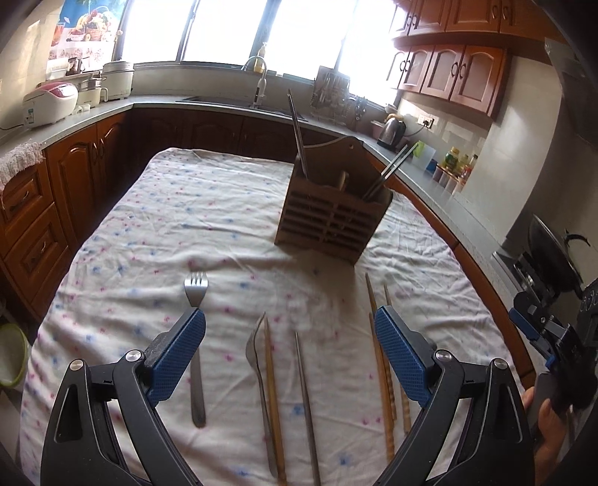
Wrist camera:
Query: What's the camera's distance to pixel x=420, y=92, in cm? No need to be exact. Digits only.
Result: 104
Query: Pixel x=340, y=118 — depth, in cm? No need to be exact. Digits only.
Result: 149
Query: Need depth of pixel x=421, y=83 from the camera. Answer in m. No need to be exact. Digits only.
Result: 1.01
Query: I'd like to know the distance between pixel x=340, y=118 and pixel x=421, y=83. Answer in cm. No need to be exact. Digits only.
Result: 67
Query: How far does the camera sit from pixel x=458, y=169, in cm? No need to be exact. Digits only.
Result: 103
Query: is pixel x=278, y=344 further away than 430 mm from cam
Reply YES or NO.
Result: NO
